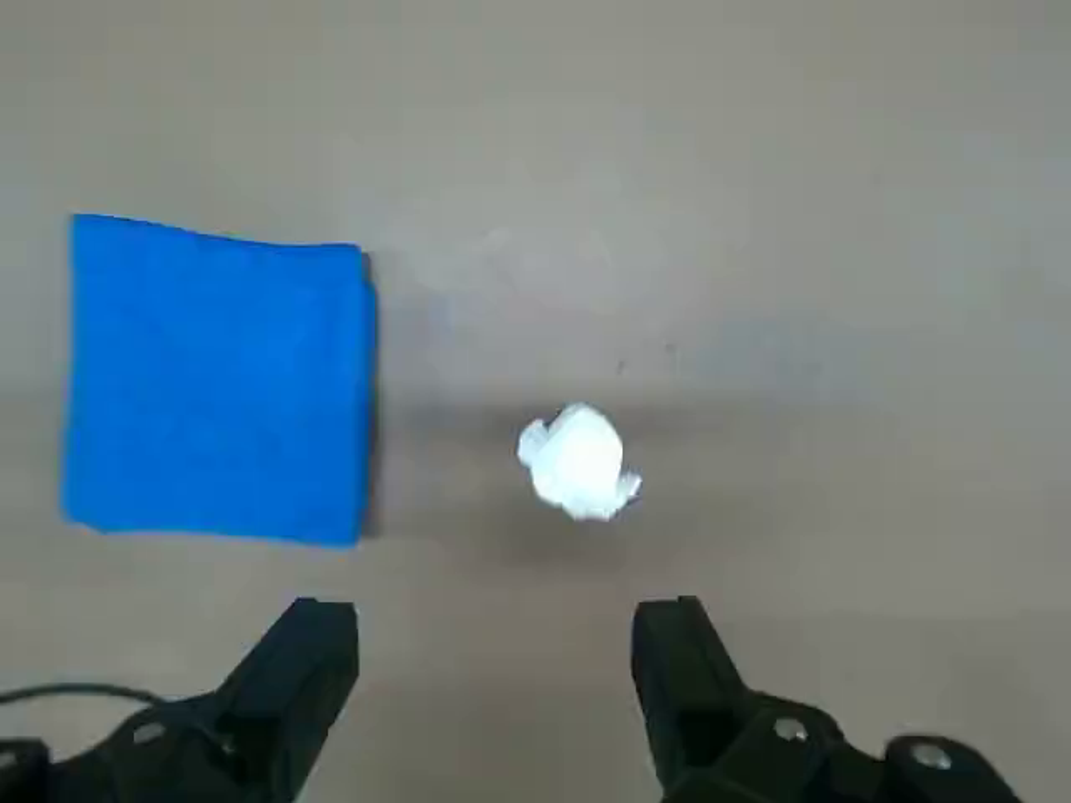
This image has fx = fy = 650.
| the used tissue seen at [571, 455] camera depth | 417 mm |
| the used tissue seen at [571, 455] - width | 62 mm |
